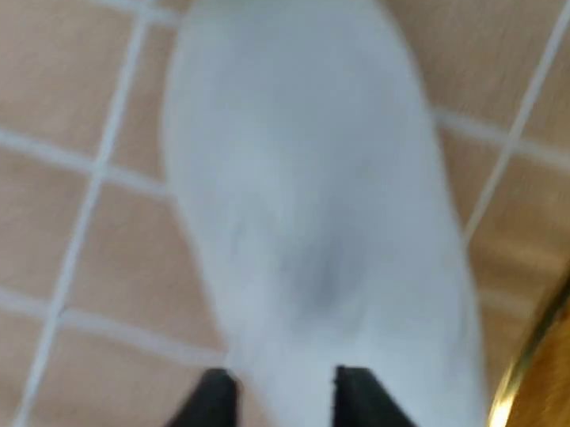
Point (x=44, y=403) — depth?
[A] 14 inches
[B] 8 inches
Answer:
B
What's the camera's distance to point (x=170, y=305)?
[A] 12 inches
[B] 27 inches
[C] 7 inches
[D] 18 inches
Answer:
C
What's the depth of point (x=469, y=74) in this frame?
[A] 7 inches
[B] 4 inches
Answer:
A
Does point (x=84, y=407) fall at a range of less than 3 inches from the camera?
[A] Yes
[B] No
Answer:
B
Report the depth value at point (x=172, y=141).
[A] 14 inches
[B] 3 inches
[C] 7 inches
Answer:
C
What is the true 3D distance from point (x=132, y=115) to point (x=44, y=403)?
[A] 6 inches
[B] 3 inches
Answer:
B
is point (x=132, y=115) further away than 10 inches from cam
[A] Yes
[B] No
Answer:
B
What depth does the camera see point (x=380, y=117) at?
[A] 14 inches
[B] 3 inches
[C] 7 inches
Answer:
C
